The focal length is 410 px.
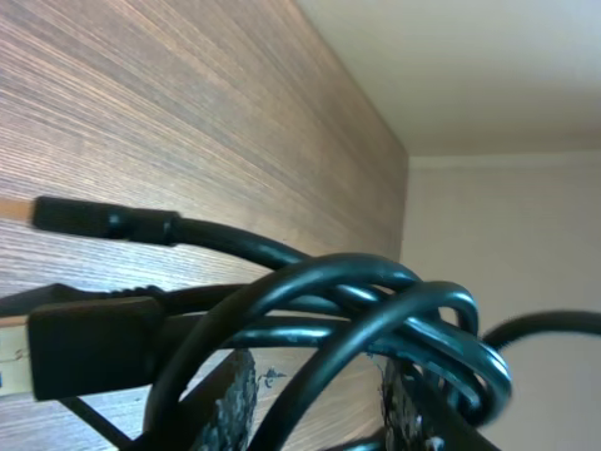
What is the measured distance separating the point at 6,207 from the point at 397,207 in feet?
2.534

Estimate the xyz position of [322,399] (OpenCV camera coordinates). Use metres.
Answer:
(0.035, 0.274, 0.637)

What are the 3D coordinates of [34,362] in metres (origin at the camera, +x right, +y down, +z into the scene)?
(-0.064, 0.033, 0.101)

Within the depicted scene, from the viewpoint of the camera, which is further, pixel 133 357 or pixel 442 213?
pixel 442 213

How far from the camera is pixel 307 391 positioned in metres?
0.081

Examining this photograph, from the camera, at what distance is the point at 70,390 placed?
10.3 centimetres

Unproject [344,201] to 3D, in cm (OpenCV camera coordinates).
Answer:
(7.6, -4.1, 68.1)

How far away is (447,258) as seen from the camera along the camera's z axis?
90.2cm

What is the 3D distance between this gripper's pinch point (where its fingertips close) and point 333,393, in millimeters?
625

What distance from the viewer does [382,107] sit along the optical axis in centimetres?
77.7

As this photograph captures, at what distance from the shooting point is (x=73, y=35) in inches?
11.55

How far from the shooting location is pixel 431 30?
1.807 feet

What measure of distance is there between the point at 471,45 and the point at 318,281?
60.5cm

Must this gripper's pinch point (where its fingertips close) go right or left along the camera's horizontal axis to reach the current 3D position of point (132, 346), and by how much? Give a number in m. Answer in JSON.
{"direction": "left", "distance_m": 0.046}

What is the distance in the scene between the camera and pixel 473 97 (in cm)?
69.4

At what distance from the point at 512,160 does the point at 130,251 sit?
2.713 ft

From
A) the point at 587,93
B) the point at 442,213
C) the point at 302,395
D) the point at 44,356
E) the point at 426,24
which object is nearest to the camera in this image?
the point at 302,395

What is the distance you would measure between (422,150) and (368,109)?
0.246m

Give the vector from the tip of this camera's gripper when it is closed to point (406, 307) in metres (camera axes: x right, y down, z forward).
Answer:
(0.019, -0.016, -0.007)

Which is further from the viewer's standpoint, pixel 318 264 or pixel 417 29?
pixel 417 29

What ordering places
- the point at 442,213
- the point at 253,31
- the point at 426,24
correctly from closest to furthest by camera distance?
the point at 253,31 → the point at 426,24 → the point at 442,213

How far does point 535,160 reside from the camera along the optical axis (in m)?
0.849

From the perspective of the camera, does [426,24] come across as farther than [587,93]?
No

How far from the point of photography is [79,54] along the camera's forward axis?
0.297 metres

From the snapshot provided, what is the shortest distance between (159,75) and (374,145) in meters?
0.511

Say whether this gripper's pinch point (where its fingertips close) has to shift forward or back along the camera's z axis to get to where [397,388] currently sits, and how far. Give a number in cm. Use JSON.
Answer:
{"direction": "back", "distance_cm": 1.8}

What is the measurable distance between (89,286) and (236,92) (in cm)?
24.6
